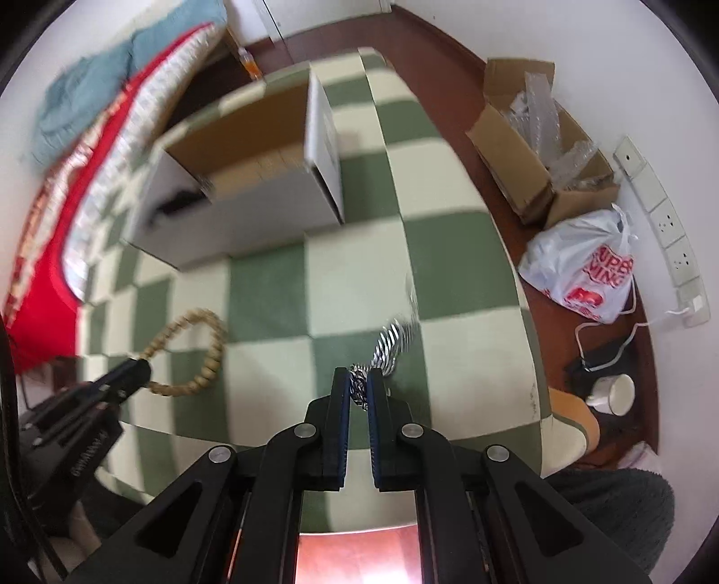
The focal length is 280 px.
Would you say the point at (274, 159) or the point at (382, 348) is farther from the camera?
a. the point at (274, 159)
b. the point at (382, 348)
Answer: a
From the viewpoint of this shot, is the point at (209, 423) under 40 centimetres away?
a. No
b. Yes
Answer: b
How far from the camera would you say the point at (495, 209) is?
a. 62 centimetres
b. 176 centimetres
c. 37 centimetres
d. 105 centimetres
Answer: a
How far does the camera sit from the point at (409, 239)?
a. 4 centimetres
b. 19 centimetres
c. 9 centimetres
Answer: b
How far away from the viewer does the point at (375, 429) sit?
a. 4 centimetres
b. 6 centimetres
c. 8 centimetres
Answer: c
How far into the scene is the point at (503, 423), counting from the camera?
a. 9 centimetres
b. 15 centimetres
c. 3 centimetres
d. 5 centimetres
Answer: b
